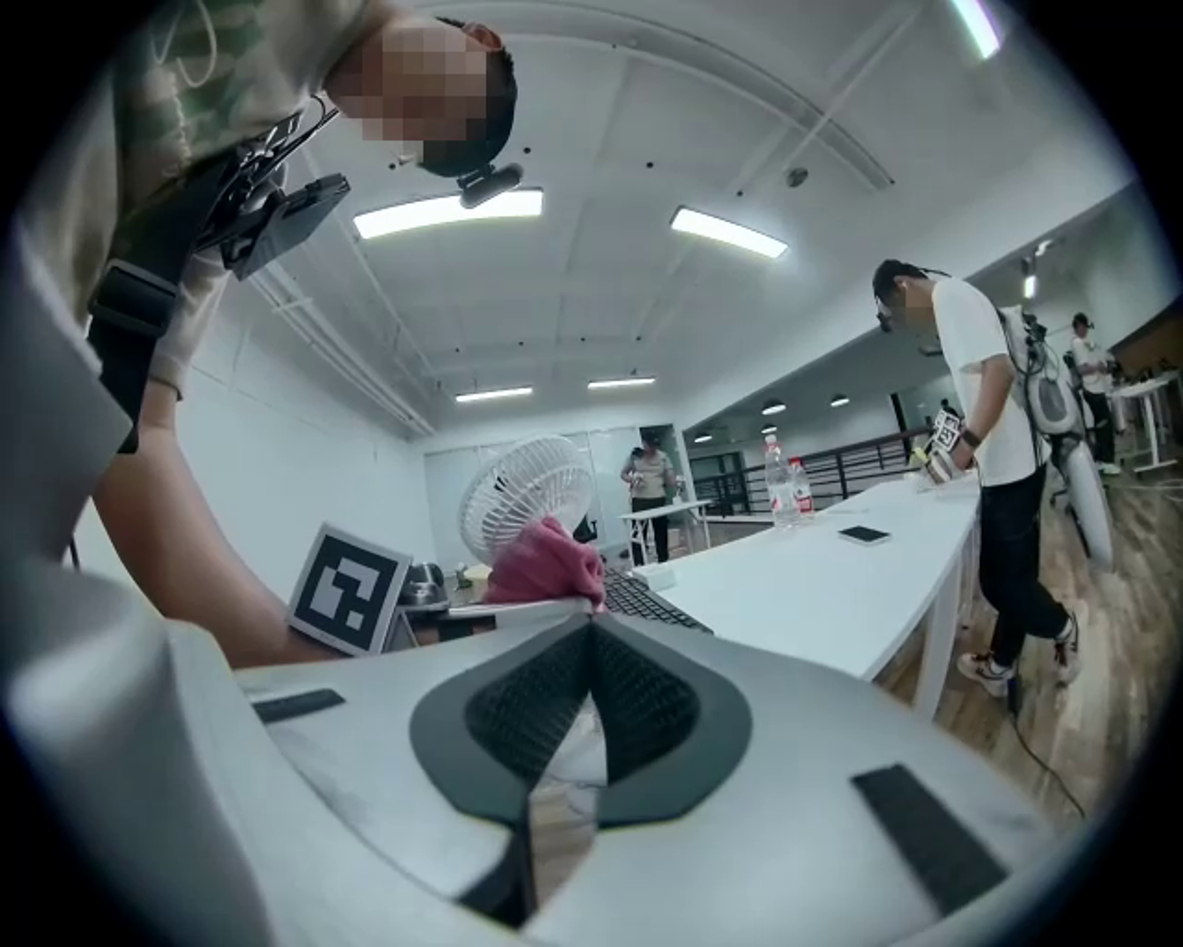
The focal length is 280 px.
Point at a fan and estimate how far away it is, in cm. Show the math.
Location: (540, 478)
Endpoints: (460, 520), (589, 469)
Size in pixels = √((589 − 460)² + (520 − 469)²) = 139 px
Real size ≈ 12.4 cm
Distance from the camera = focal length × real size ÷ size in pixels = 280 × 12.4 ÷ 139 = 25.0 cm
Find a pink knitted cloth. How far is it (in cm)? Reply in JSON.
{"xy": [544, 563], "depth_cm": 18.0}
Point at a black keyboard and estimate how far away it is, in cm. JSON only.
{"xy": [631, 596], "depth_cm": 47.1}
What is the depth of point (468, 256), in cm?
233.0
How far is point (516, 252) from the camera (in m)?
2.447
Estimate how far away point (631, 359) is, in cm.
496.0
